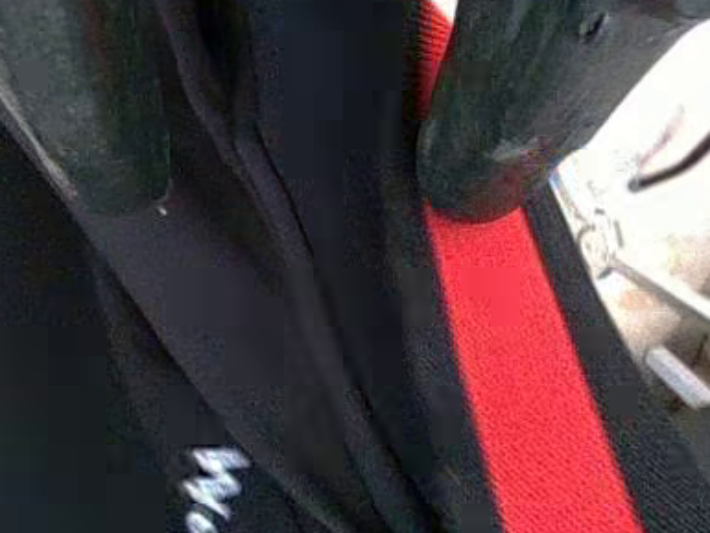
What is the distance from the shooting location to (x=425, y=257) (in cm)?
9.6

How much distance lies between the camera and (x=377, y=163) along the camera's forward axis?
0.329 feet

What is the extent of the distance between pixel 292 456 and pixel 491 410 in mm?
39

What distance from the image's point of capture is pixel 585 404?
0.299 feet

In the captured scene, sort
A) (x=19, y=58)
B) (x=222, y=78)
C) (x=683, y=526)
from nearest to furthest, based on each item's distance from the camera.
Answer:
(x=19, y=58) < (x=683, y=526) < (x=222, y=78)

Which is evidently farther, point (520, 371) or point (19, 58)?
point (520, 371)

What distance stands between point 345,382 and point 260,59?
0.161 ft

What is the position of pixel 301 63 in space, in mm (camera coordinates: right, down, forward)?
(-8, -30, 108)

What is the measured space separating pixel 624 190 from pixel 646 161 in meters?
0.057

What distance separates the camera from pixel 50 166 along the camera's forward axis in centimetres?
7.7

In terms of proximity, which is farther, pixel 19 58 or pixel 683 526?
pixel 683 526

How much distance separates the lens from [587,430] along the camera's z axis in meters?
0.090

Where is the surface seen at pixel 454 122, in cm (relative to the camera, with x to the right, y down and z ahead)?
(1.1, -1.6, 8.1)

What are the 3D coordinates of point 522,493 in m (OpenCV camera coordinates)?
(0.019, 0.026, 0.088)

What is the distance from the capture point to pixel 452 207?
9.3 cm

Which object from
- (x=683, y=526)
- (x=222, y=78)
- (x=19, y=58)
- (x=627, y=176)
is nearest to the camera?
(x=19, y=58)

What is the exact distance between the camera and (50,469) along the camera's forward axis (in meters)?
0.125

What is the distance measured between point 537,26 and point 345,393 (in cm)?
6.0

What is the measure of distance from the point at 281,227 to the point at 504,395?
0.131 ft

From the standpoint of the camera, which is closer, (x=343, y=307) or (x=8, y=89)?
(x=8, y=89)

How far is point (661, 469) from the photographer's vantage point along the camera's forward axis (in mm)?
90

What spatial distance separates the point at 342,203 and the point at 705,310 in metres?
0.675

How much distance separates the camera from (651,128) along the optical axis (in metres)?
1.181
